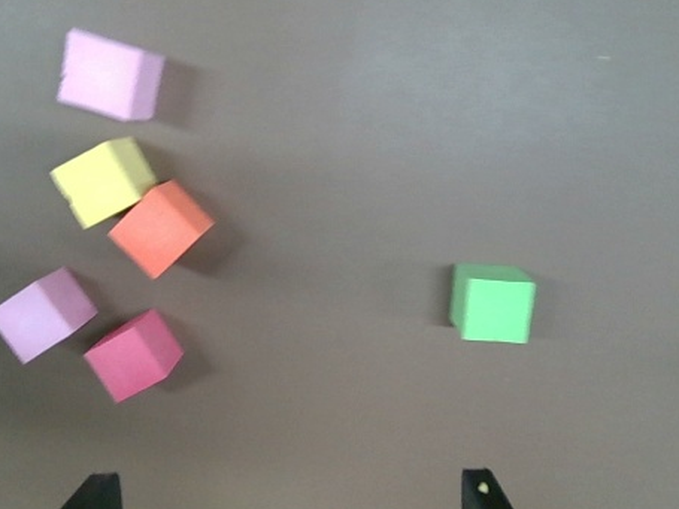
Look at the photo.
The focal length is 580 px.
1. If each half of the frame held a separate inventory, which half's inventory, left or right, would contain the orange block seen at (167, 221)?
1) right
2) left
2
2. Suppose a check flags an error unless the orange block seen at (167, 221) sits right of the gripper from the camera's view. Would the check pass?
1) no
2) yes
1
